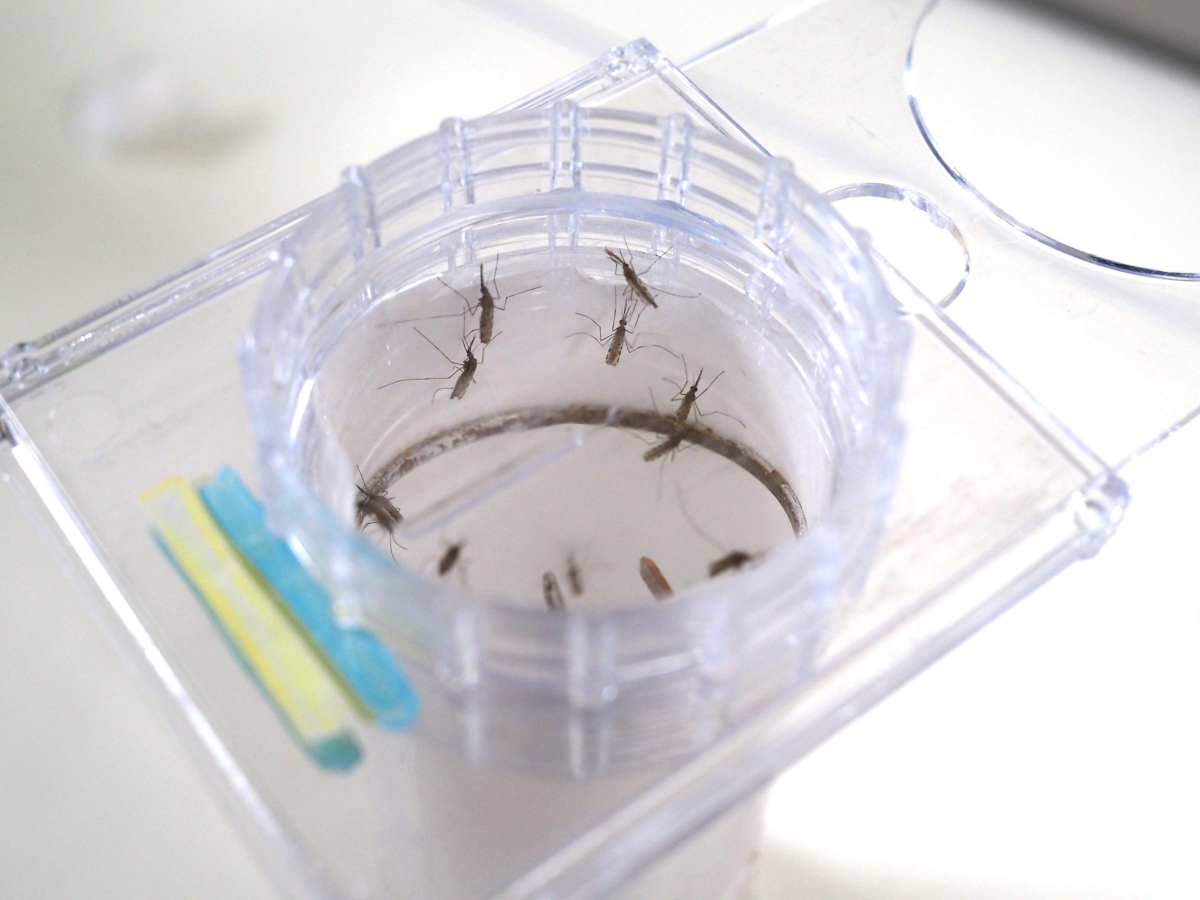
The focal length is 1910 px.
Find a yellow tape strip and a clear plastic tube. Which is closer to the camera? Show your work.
Yellow tape strip: pixel (249, 613), depth ≈ 13.7 cm
Clear plastic tube: pixel (583, 425), depth ≈ 16.3 cm
Comparison: 13.7 < 16.3
Closer to the camera: yellow tape strip
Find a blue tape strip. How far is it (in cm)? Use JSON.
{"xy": [312, 603], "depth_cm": 13.5}
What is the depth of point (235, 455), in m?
0.148
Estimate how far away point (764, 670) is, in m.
0.136
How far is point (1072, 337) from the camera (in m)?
0.162
